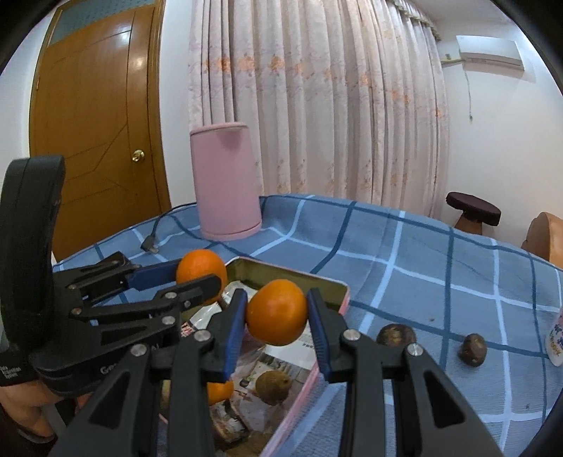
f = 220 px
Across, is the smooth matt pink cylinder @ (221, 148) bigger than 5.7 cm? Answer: yes
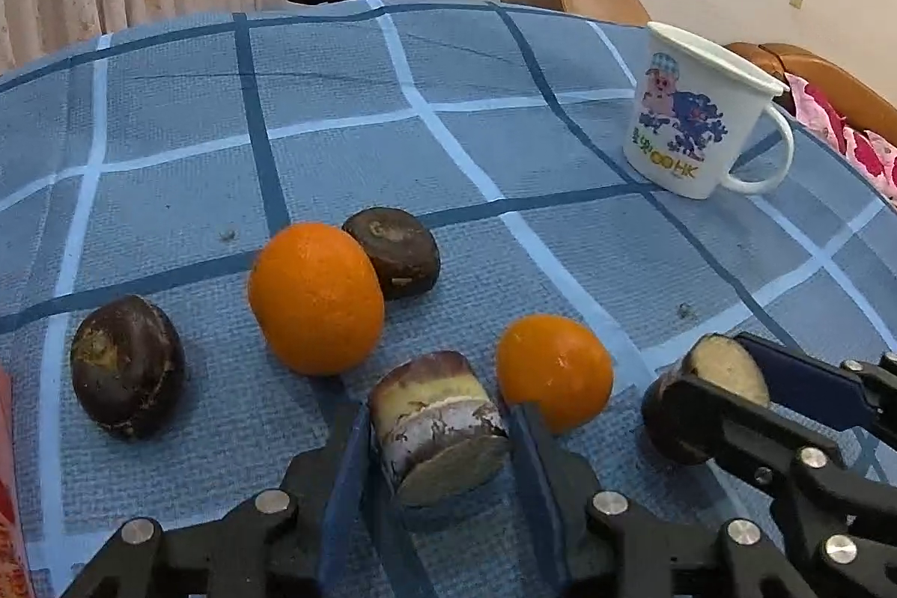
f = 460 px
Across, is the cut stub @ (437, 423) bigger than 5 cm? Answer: no
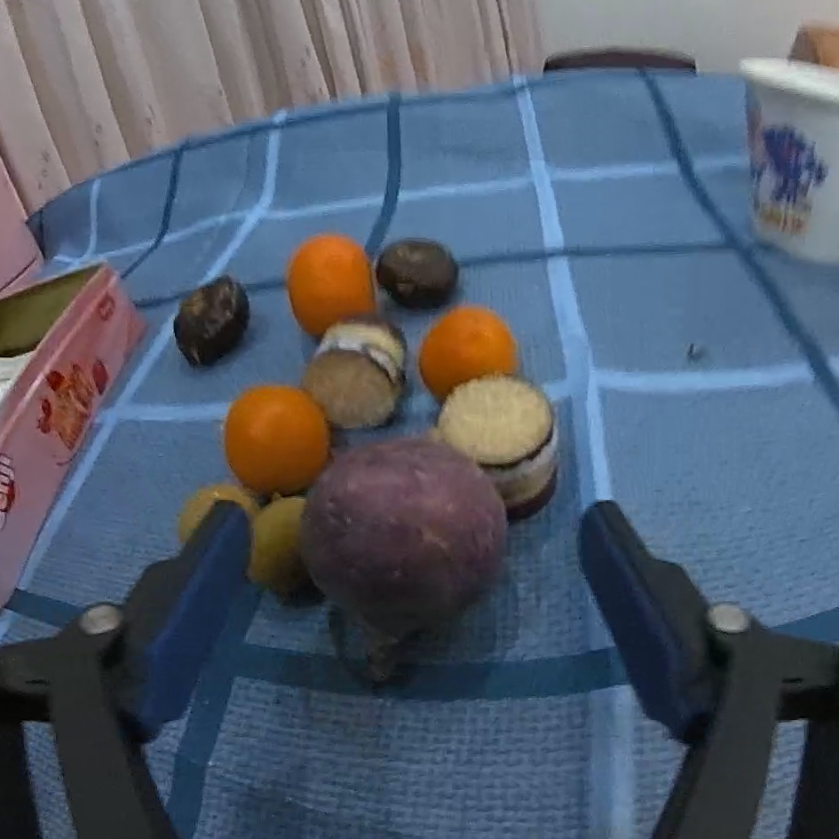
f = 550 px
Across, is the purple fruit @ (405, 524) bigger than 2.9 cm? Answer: yes
